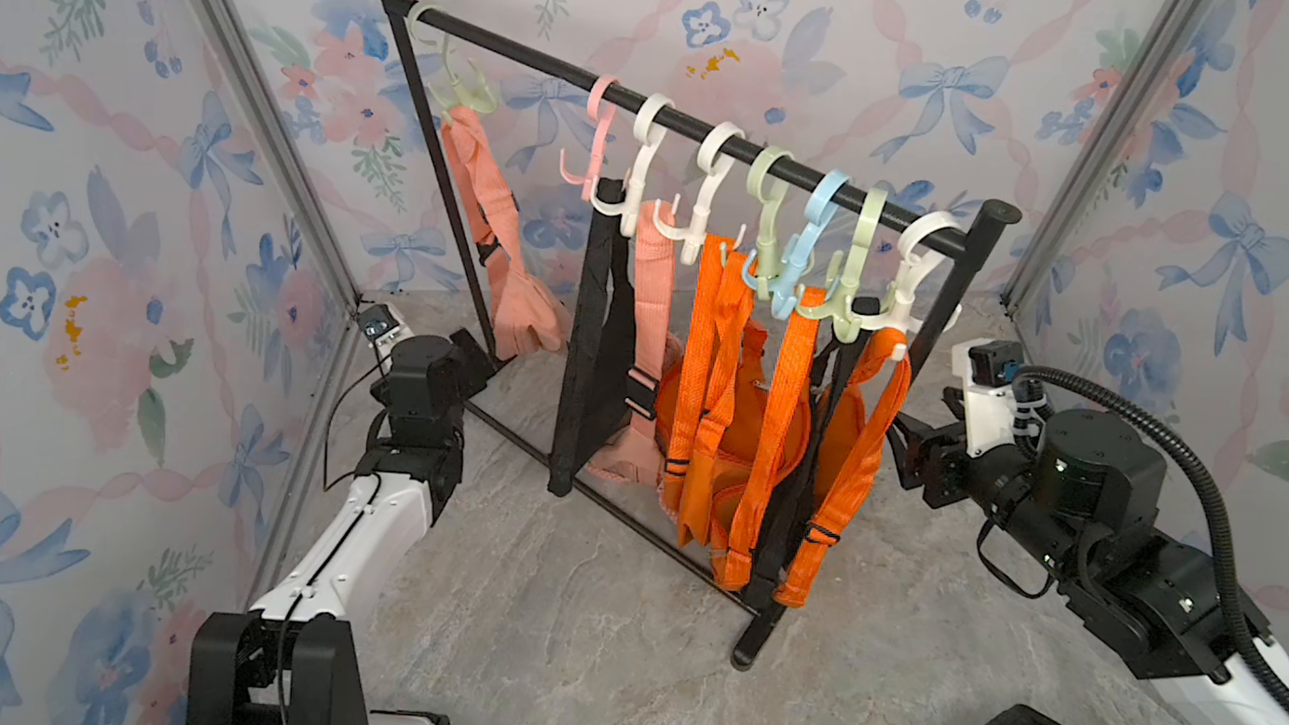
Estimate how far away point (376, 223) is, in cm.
115.2
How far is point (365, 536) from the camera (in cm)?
53.5
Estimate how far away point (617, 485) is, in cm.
99.6
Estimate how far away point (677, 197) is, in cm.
64.4
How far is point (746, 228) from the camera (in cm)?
61.4
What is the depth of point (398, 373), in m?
0.636
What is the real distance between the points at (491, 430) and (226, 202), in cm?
46.8
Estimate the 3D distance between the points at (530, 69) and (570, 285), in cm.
65.0
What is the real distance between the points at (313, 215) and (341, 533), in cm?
73.5
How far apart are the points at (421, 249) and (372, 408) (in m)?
0.291
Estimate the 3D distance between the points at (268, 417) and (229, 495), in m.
0.128
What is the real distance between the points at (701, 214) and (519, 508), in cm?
54.7
